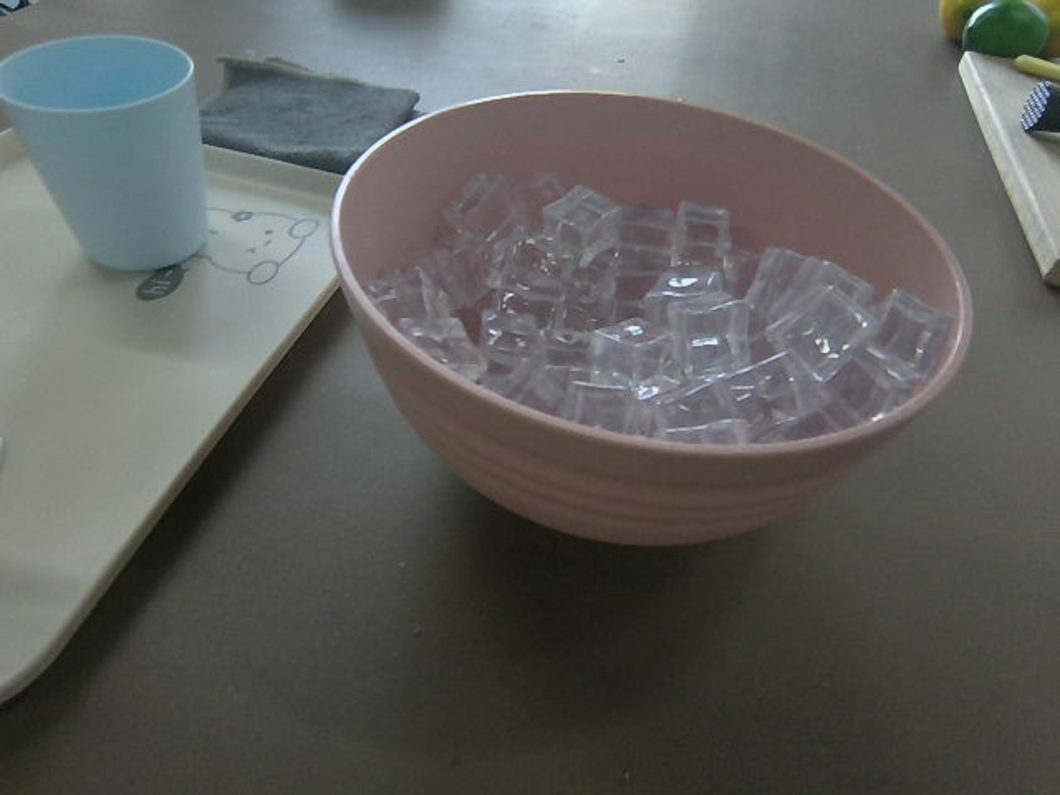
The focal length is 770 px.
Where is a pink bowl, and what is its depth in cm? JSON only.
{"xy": [583, 481], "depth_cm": 18.3}
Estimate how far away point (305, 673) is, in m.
0.23
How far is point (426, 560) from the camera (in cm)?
26.1
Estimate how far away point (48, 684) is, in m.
0.22
